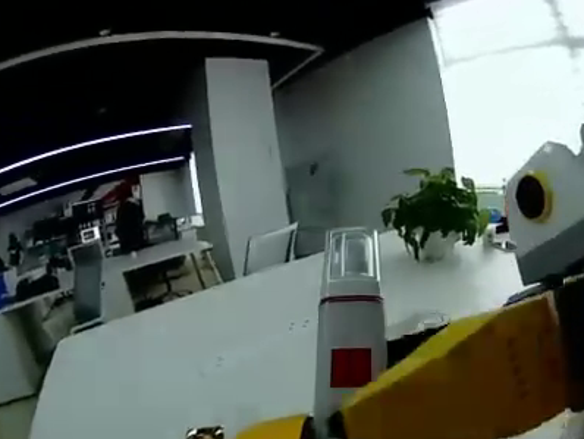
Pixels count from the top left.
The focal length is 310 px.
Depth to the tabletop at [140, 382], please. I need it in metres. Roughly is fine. 0.55m
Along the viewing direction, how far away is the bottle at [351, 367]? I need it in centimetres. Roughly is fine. 10cm
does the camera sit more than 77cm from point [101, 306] yep
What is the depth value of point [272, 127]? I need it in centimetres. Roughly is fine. 326cm
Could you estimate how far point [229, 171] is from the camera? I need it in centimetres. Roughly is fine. 299cm
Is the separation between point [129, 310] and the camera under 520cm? yep
